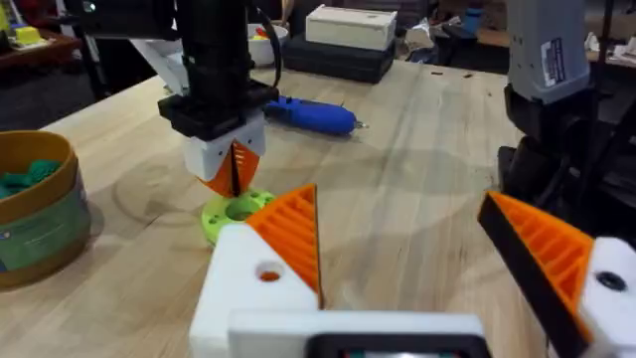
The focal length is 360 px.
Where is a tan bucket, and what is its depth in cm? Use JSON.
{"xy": [41, 219], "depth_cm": 31.3}
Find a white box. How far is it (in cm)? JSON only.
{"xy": [350, 28], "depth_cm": 78.0}
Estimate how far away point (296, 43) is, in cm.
82.1
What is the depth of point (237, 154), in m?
0.389
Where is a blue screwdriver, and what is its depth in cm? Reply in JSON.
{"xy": [309, 113], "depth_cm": 57.9}
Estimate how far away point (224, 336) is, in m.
0.114
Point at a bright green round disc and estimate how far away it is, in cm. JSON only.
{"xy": [238, 211], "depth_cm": 41.9}
